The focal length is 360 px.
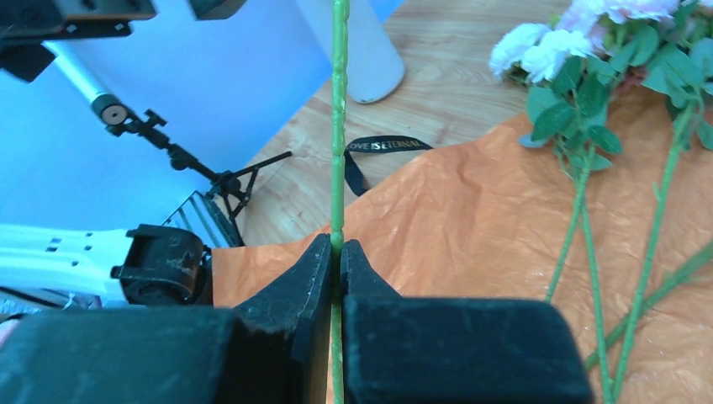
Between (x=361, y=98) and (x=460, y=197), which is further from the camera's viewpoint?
(x=361, y=98)

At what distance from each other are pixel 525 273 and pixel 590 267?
0.165ft

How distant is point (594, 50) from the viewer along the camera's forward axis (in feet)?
1.171

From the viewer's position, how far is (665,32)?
0.322 metres

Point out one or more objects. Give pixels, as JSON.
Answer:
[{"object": "pink-bloomed stem", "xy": [340, 127]}]

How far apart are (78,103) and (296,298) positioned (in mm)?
643

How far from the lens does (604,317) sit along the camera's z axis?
10.56 inches

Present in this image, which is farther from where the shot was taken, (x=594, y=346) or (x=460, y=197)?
(x=460, y=197)

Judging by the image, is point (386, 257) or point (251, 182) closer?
point (386, 257)

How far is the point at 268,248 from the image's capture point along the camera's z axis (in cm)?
46.3

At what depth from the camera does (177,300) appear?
0.378 meters

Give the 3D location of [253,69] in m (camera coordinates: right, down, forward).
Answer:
(-0.183, -0.240, 0.661)

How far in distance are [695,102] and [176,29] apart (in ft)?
2.146

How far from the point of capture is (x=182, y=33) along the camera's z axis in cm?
57.7

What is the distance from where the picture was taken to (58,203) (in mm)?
589

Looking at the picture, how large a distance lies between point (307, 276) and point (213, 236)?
21.38 inches

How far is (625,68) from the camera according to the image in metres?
0.321

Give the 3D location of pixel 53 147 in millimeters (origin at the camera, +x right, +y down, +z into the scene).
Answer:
(-465, -81, 554)
